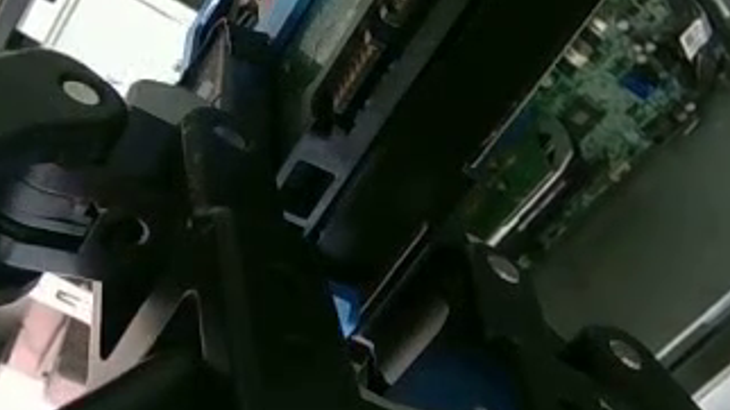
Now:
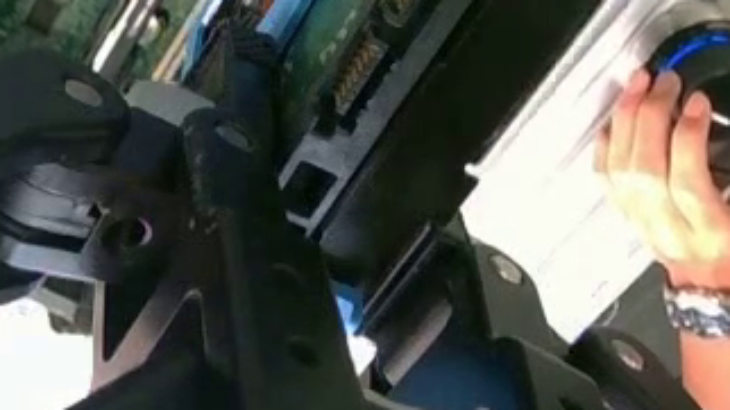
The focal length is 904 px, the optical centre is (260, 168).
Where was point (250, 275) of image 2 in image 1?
on the gripper
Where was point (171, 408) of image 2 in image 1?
on the gripper
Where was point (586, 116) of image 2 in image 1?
out of view
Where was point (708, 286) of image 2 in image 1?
out of view
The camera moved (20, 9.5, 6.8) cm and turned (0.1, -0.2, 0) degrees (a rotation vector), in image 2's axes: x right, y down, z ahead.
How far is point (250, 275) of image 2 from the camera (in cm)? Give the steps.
In image 1: it moves with the camera, so can't triangulate
Estimated depth: about 8.8 cm
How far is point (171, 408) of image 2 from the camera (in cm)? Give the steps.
In image 1: it moves with the camera, so can't triangulate
Estimated depth: about 7.8 cm
